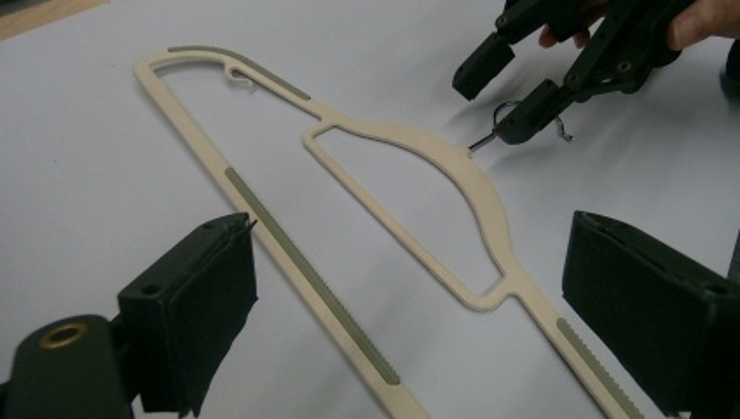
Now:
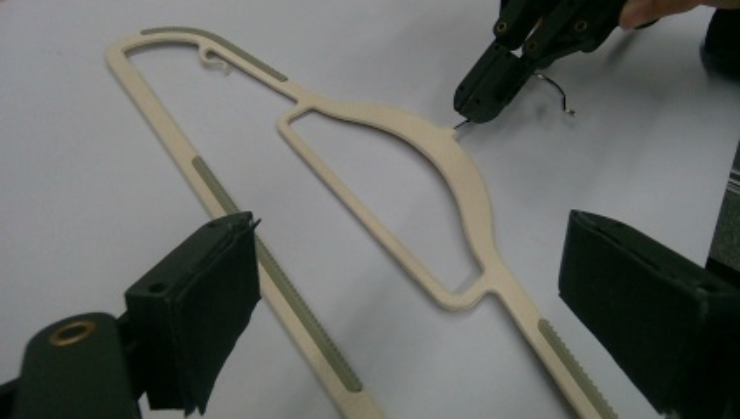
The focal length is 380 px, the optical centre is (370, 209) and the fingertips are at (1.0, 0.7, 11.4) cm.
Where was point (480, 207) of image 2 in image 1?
[499, 216]
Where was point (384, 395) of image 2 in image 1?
[418, 387]
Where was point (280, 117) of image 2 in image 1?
[305, 132]
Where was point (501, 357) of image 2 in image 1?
[527, 353]
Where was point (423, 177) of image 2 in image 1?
[441, 189]
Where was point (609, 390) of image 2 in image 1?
[629, 389]
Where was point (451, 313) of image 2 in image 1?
[478, 313]
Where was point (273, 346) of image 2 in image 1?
[302, 333]
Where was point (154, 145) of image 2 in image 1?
[186, 156]
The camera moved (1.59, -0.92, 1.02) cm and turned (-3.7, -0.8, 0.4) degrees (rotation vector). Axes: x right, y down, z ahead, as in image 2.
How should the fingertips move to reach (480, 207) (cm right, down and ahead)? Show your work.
Same point in image 1: (499, 216)
Lens distortion: small
Corrected for the turn = (499, 216) rotated by (3.7, 0.8, -0.4) degrees = (505, 190)
Parallax in x = 505 - 480 = 25 px
Pixels from centre = 505 - 370 = 135 px
Depth = (focal length * move right - pixels from centre * move ahead) / parallax = (380 * 1.59 - 135 * 1.02) / 25 = (604.2 - 137.7) / 25 = 466.5 / 25 = 18.7 cm
Right of the camera = (x - centre x) * depth / focal length = (480 - 370) * 18.7 / 380 = 5.4 cm
Down from the camera = (y - centre y) * depth / focal length = (207 - 209) * 18.7 / 380 = -0.1 cm
Offset = (right, down, depth) - fingertips = (5.4, -0.1, 18.7) - (1.0, 0.7, 11.4) = (4.4, -0.8, 7.3) cm
Between the fingers? no
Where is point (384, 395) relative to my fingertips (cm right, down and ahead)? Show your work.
Same point in image 1: (418, 387)
Lens distortion: small
Corrected for the turn = (418, 387) rotated by (3.7, 0.8, -0.4) degrees = (423, 358)
Parallax in x = 423 - 384 = 39 px
Pixels from centre = 423 - 370 = 53 px
Depth = (focal length * move right - pixels from centre * move ahead) / parallax = (380 * 1.59 - 53 * 1.02) / 39 = (604.2 - 54.06) / 39 = 550.14 / 39 = 14.1 cm
Right of the camera = (x - centre x) * depth / focal length = (384 - 370) * 14.1 / 380 = 0.5 cm
Down from the camera = (y - centre y) * depth / focal length = (395 - 209) * 14.1 / 380 = 6.9 cm
Offset = (right, down, depth) - fingertips = (0.5, 6.9, 14.1) - (1.0, 0.7, 11.4) = (-0.5, 6.2, 2.7) cm
Between the fingers? no
